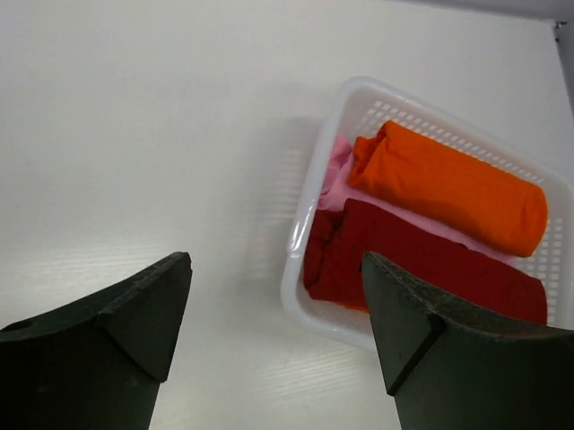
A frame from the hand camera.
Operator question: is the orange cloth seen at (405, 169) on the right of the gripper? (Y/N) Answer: Y
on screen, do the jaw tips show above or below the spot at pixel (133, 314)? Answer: above
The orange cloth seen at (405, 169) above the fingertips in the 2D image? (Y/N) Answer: Y
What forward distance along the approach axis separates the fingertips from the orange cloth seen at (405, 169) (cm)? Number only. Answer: 19.5
